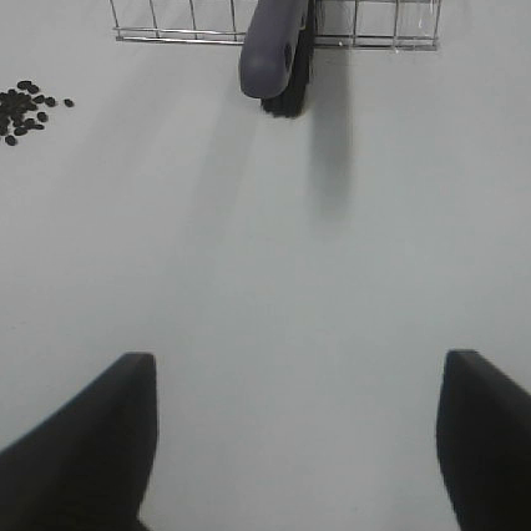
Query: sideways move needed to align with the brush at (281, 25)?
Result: Left by 0.003 meters
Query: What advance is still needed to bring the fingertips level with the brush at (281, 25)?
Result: 0.281 meters
